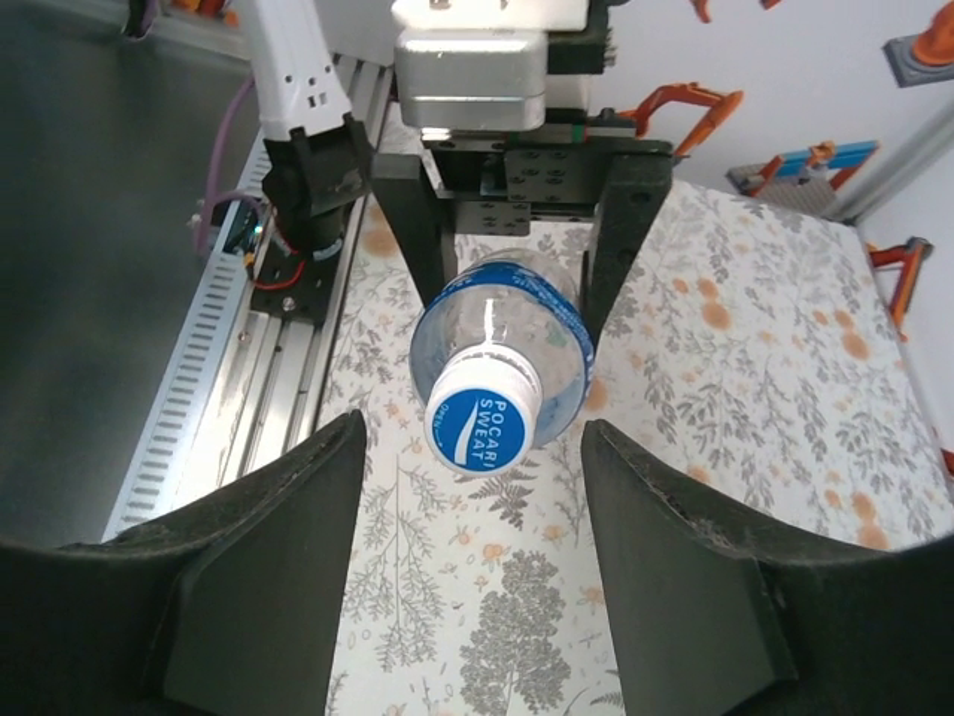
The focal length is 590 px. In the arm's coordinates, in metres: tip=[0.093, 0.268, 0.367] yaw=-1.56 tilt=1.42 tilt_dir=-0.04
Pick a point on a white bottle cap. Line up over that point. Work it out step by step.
White bottle cap: at (485, 402)
Where the gripper would land: (468, 438)
Gap right in the image ≈ 0.003 m
Gap up in the image ≈ 0.007 m
Image right, in the arm's axes = (cos(yaw), sin(yaw)) = (cos(-1.56), sin(-1.56)) = (0.011, -1.000)
Image up, in the arm's axes = (-sin(yaw), cos(yaw)) = (1.000, 0.011)
Move = gap right × image right + gap up × image up = 0.003 × (0.011, -1.000) + 0.007 × (1.000, 0.011) = (0.007, -0.003) m
New position = tip + move = (0.093, 0.268) + (0.007, -0.003) = (0.100, 0.265) m
Length of the move = √(0.007² + (-0.003)²) = 0.008 m
Lined up before the move (within 0.02 m)? 0.008 < 0.02, so yes
